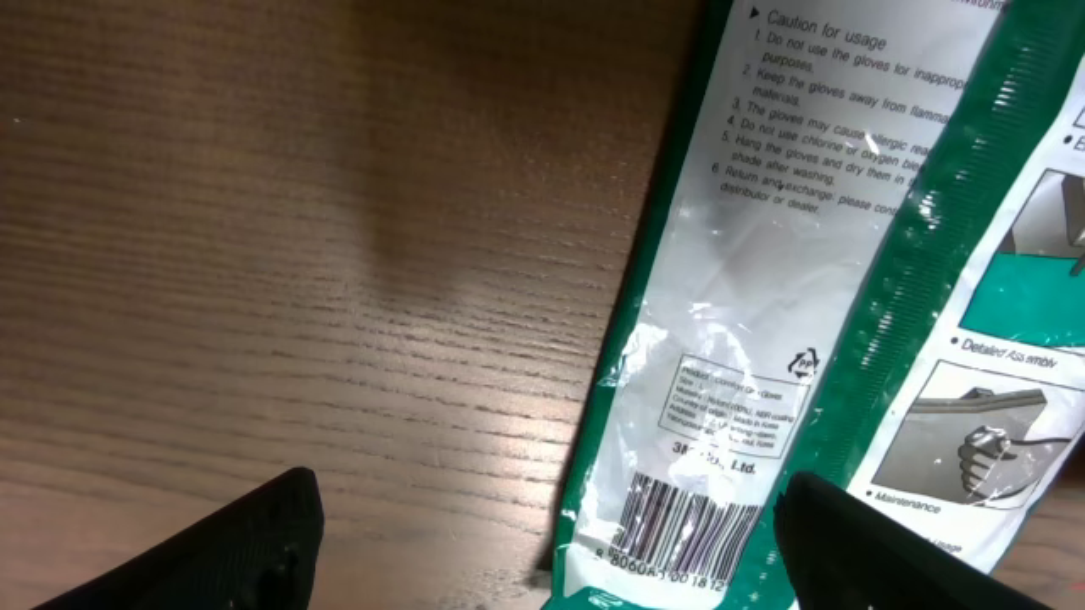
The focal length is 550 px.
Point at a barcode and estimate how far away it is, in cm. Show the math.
Position in the image: (684, 534)
Endpoints: (623, 514), (742, 548)
Apparent size = √((742 − 623)² + (548 − 514)²) = 124 px
Actual size ≈ 3.4 cm
Distance = focal length × actual size ÷ apparent size = 550 × 3.4 ÷ 124 = 15.1 cm
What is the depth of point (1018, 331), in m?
0.13
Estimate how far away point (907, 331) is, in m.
0.13
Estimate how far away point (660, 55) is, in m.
0.12
